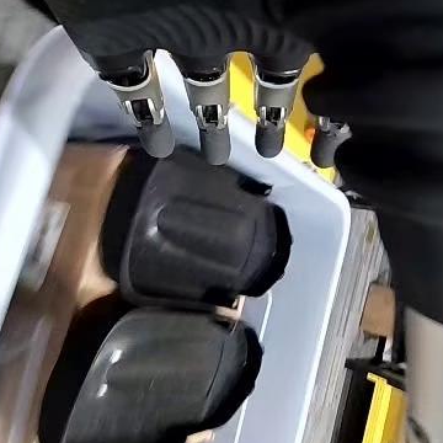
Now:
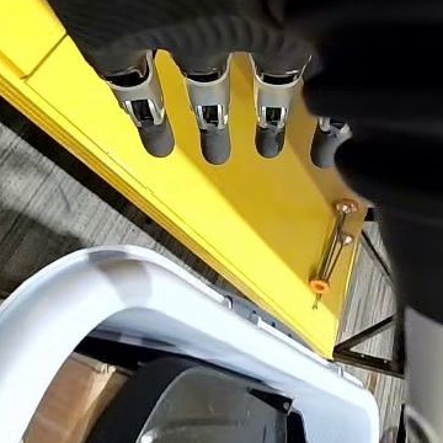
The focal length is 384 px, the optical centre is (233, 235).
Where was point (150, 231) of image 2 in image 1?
hidden
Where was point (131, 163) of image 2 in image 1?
out of view
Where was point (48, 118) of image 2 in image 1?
out of view
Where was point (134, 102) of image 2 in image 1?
on the gripper
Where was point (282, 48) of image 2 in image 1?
on the gripper
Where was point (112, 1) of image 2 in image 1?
on the gripper
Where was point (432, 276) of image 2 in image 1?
on the gripper
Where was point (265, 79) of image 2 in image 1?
on the gripper
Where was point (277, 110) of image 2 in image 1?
on the gripper
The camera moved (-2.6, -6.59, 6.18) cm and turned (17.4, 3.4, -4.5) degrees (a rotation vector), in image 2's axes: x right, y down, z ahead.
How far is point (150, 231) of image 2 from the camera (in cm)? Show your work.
Match in image 1: hidden, so can't triangulate
Depth: about 76.1 cm
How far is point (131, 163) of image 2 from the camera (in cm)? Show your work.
Match in image 1: out of view, so can't triangulate
Depth: about 49.1 cm
